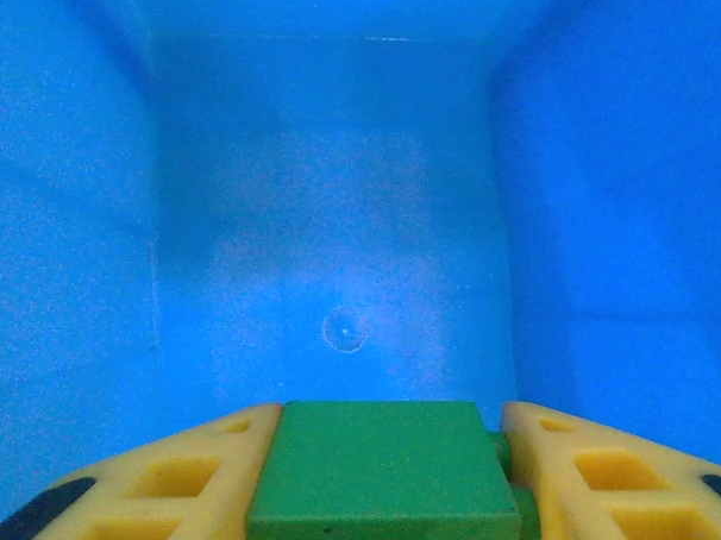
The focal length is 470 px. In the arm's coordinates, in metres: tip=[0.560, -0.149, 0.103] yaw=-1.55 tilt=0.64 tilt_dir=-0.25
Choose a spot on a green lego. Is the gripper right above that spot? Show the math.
Green lego: at (381, 463)
Where the gripper would land: (393, 430)
Offset right in the picture ≈ -0.006 m
Offset up in the picture ≈ -0.001 m
Picture right, in the arm's axes = (cos(yaw), sin(yaw)) = (cos(-1.55), sin(-1.55)) = (0.021, -1.000)
Picture up, in the arm's axes = (-sin(yaw), cos(yaw)) = (1.000, 0.021)
Move = offset right * picture right + offset up * picture up = -0.006 * (0.021, -1.000) + (-0.001) * (1.000, 0.021) = (-0.001, 0.006) m
Goal = tip + move = (0.560, -0.149) + (-0.001, 0.006) = (0.559, -0.143) m
Distance to move = sqrt((-0.001)^2 + 0.006^2) = 0.006 m
Lined up (within 0.02 m)? 0.006 < 0.02, so yes
